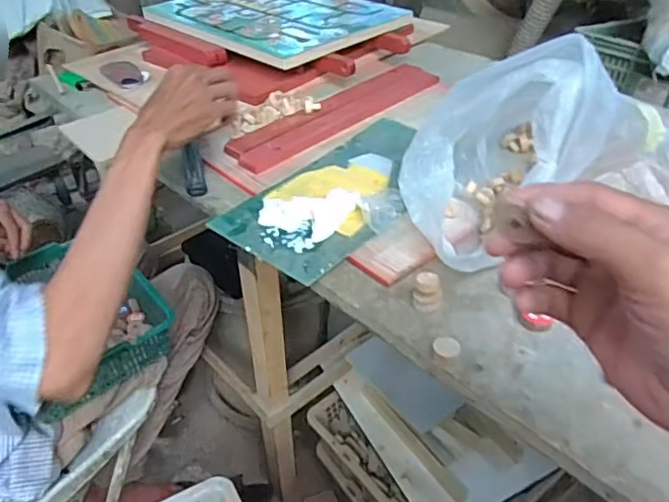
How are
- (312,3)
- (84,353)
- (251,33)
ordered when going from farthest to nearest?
(312,3) → (251,33) → (84,353)

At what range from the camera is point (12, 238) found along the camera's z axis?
2.576 ft

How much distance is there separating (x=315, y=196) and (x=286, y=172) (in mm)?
69

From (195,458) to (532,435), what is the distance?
1.013m

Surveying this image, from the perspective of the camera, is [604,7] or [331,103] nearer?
[331,103]

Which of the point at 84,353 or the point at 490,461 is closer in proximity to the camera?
the point at 84,353

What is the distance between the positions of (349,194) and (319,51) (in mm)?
345

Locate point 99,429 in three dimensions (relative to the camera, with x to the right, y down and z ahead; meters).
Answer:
(-0.344, 0.260, 0.814)

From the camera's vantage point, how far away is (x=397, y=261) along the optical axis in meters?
0.543

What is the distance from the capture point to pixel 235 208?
2.013 feet

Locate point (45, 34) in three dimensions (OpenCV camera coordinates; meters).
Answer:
(-0.853, -0.639, 1.603)

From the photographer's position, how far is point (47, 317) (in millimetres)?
458

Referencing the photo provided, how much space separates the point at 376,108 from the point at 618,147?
0.353m

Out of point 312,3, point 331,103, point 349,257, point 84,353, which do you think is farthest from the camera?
point 312,3

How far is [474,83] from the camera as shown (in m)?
0.558

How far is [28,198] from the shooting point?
1.288 metres

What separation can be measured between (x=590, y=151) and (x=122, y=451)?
2.550 ft

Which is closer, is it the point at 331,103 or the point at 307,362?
the point at 331,103

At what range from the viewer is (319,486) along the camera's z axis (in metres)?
1.197

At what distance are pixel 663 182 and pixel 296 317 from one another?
0.778 meters

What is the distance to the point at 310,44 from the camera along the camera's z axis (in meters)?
0.840

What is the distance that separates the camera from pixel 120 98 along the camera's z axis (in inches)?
33.37

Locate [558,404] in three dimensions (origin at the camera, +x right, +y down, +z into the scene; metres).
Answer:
(0.169, 0.116, 0.432)
